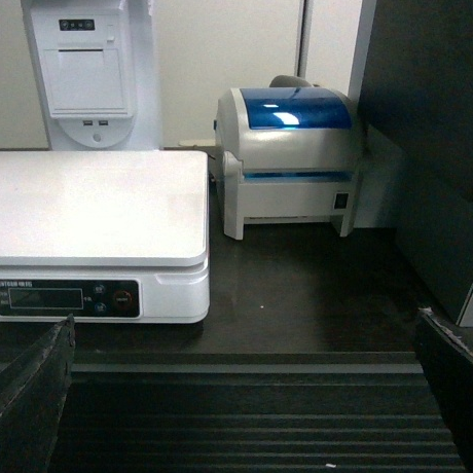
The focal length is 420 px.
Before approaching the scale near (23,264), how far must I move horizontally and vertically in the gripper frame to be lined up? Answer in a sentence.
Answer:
Move the gripper 6.7 inches to the left and 5.3 inches down.
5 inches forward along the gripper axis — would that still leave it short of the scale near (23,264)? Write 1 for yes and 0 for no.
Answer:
1
